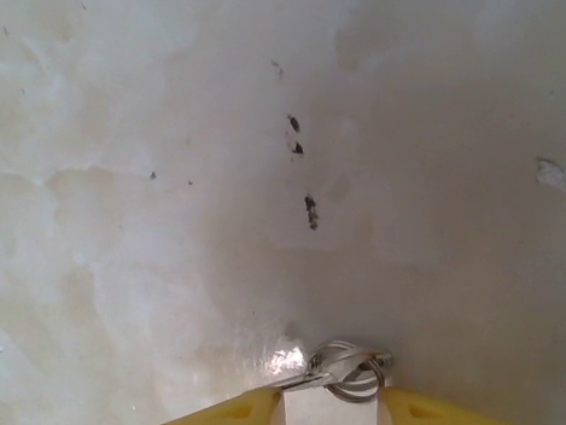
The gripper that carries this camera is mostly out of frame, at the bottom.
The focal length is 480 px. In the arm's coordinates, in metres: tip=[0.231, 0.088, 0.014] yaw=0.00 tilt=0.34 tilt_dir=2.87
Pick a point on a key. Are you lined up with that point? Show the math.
Key: at (340, 368)
Where the gripper would land: (340, 392)
Gap right in the picture ≈ 0.000 m
Gap up in the picture ≈ 0.006 m
Picture right, in the arm's axes = (cos(yaw), sin(yaw)) = (cos(0.00), sin(0.00)) = (1.000, 0.000)
Picture up, in the arm's axes = (-sin(yaw), cos(yaw)) = (0.000, 1.000)
Move = gap right * picture right + gap up * picture up = 0.000 * (1.000, 0.000) + 0.006 * (0.000, 1.000) = (0.000, 0.006) m
Target = tip + move = (0.231, 0.088) + (0.000, 0.006) = (0.231, 0.094) m
Distance to move = sqrt(0.000^2 + 0.006^2) = 0.006 m
Lined up (within 0.02 m)? 0.006 < 0.02, so yes
